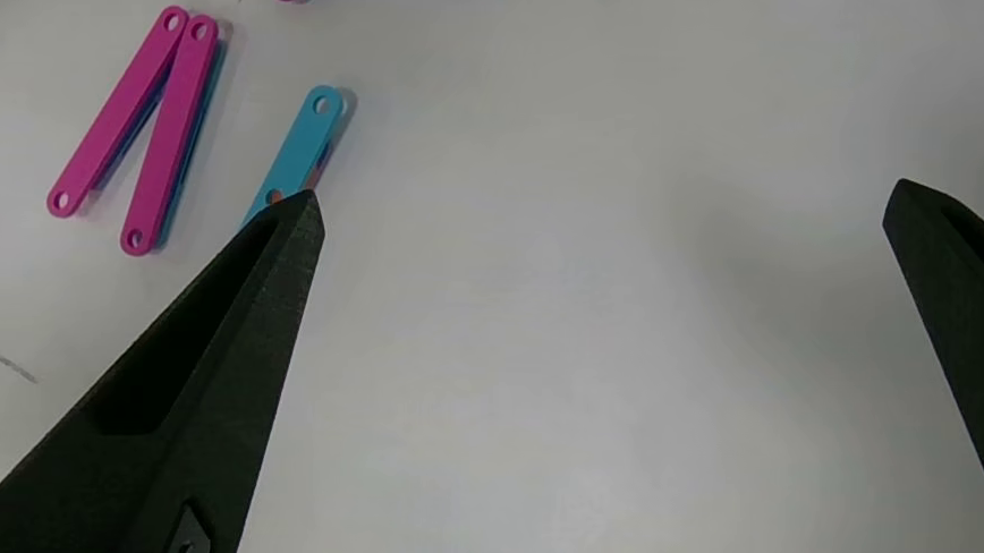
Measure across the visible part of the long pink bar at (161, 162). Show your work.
True size ≈ 12.8 cm
Endpoints: (133, 253), (208, 17)
Size in the image = √((208 − 133)² + (253 − 17)²) = 248 px
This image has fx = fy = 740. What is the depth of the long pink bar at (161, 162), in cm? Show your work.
Depth = focal length × true size ÷ size in the image = 740 × 12.8 ÷ 248 = 38.2 cm
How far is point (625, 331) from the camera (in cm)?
30.3
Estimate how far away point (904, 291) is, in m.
0.28
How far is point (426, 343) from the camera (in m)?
0.33
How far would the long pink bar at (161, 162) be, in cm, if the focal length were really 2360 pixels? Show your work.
Depth = focal length × true size ÷ size in the image = 2360 × 12.8 ÷ 248 = 121.8 cm
